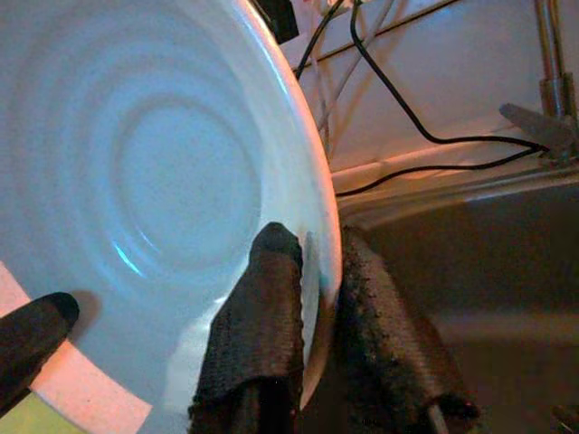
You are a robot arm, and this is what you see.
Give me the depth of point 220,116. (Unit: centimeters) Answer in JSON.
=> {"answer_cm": 12}
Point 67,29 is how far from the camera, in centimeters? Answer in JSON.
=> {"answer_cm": 12}
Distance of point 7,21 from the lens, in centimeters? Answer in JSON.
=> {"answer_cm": 12}
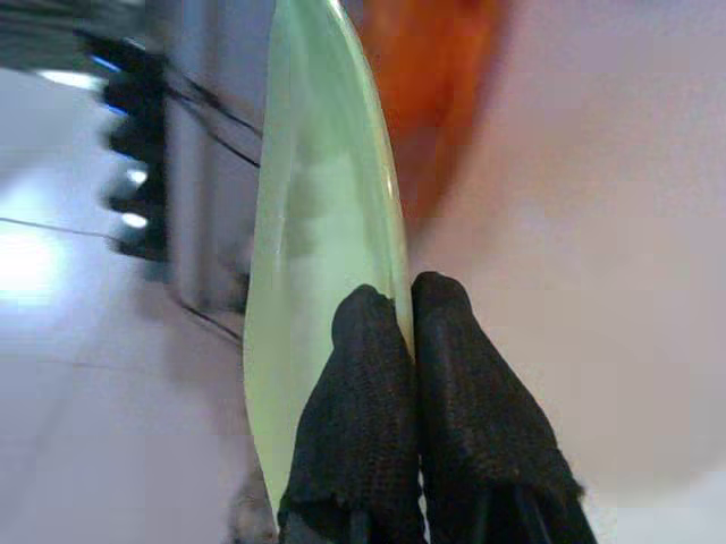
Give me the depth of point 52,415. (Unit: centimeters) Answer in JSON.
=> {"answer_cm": 60}
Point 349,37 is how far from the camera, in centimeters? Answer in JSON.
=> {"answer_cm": 9}
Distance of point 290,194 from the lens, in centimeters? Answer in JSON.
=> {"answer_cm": 19}
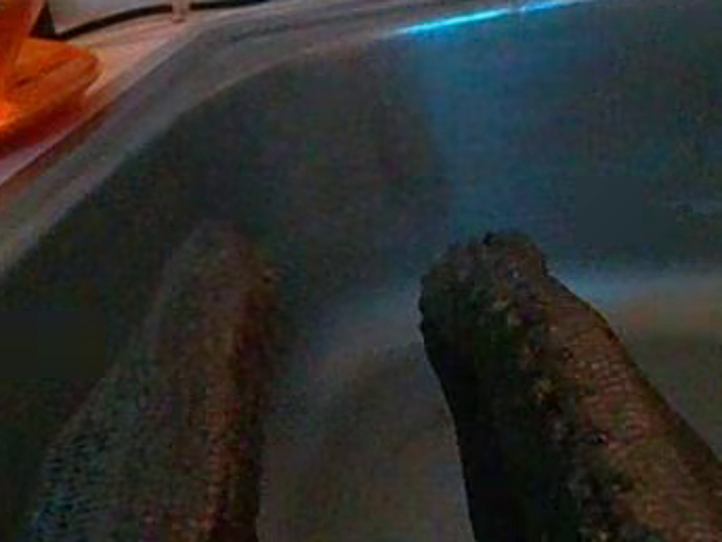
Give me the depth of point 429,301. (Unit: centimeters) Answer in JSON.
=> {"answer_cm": 10}
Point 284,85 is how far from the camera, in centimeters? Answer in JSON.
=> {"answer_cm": 39}
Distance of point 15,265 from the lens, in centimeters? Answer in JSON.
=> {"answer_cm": 26}
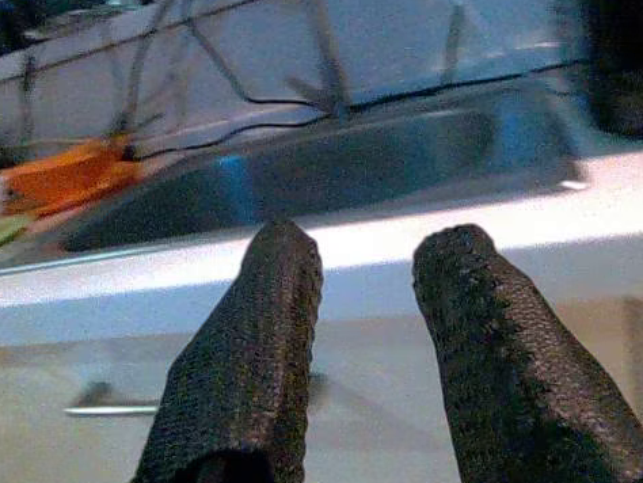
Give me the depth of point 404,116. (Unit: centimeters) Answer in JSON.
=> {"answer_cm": 67}
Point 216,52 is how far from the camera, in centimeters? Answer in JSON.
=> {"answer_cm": 80}
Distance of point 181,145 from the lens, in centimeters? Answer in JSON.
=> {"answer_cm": 89}
